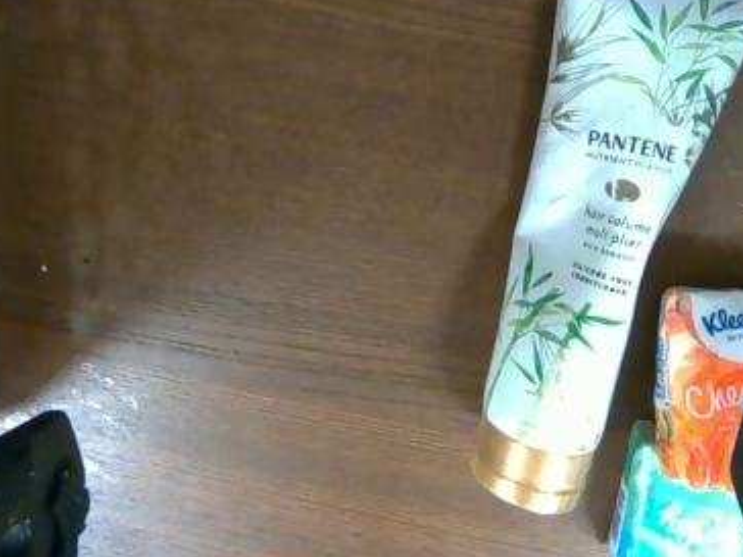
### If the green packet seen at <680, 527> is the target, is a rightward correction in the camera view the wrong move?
no

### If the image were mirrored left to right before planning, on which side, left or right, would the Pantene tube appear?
left

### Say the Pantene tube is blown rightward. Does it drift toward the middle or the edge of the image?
the edge

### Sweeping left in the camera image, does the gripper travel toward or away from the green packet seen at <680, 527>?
away from

